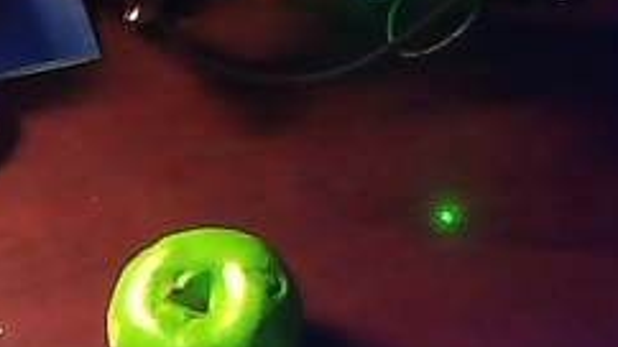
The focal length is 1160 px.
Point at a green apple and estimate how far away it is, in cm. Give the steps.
Position in the image: (208, 304)
Edge pixels: (108, 326), (300, 326)
Size in pixels = 300 − 108 = 192 px
Real size ≈ 7.8 cm
Distance from the camera = focal length × real size ÷ size in pixels = 1160 × 7.8 ÷ 192 = 47.1 cm
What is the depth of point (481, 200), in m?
0.589
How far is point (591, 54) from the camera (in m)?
0.655
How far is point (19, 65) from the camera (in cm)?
61.4
